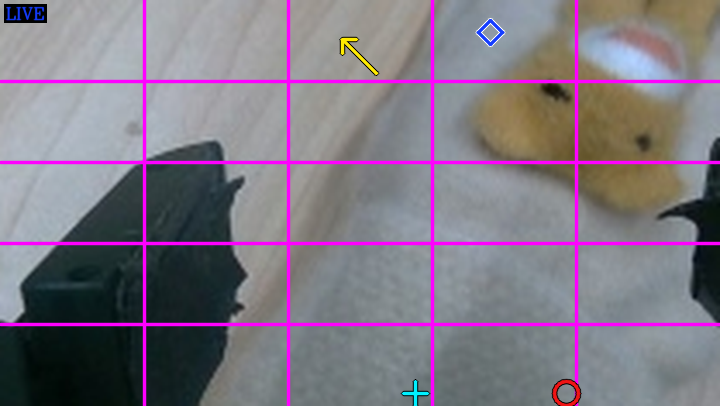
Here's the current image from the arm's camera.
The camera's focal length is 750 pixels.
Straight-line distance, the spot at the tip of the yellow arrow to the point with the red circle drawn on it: 0.11 m.
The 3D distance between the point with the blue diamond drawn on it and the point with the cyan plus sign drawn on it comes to 0.09 m.
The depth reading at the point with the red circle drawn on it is 0.15 m.
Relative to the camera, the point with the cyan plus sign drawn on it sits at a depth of 0.15 m.
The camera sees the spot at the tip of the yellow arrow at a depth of 0.21 m.
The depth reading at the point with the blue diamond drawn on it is 0.19 m.
